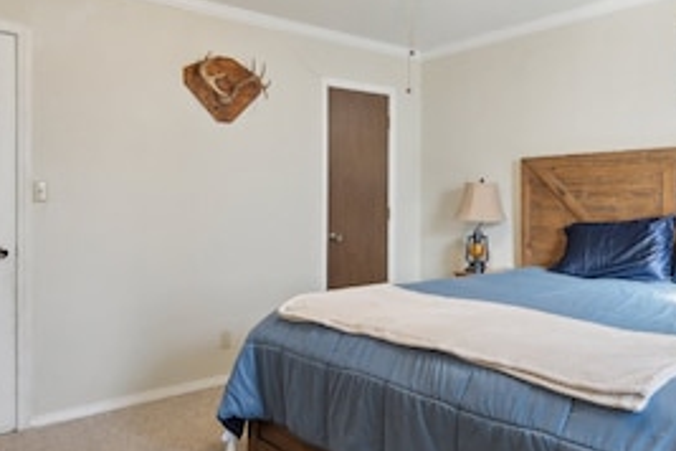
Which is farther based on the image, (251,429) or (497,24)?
(497,24)

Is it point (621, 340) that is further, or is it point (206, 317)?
point (206, 317)

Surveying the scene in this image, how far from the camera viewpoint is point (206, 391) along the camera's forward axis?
13.1 ft

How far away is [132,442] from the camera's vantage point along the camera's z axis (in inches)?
127

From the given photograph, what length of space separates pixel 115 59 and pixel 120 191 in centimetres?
76

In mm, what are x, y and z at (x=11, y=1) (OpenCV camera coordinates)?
(-1657, -1170, 3367)

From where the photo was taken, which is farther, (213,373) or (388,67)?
(388,67)

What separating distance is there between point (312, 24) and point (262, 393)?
271 cm

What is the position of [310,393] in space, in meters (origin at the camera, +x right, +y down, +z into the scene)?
(-0.08, 0.62, 2.31)

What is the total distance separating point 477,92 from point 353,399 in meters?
3.09

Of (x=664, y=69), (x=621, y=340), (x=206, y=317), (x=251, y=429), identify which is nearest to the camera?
(x=621, y=340)

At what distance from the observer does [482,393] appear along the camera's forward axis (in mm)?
1709

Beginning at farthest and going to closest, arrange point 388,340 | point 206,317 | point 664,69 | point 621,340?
point 206,317 > point 664,69 > point 388,340 > point 621,340

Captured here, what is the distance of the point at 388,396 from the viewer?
198 centimetres

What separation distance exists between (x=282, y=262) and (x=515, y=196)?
1.73 metres

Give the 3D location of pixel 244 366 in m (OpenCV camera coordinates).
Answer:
(-0.36, 0.58, 2.62)

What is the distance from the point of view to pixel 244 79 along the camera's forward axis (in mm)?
4067

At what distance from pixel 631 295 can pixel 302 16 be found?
2754 millimetres

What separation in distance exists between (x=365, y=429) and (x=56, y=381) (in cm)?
222

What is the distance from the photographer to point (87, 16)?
3559 mm

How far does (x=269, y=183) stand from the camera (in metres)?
4.29

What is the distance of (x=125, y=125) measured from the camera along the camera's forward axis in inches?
146

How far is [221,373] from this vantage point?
4133 millimetres
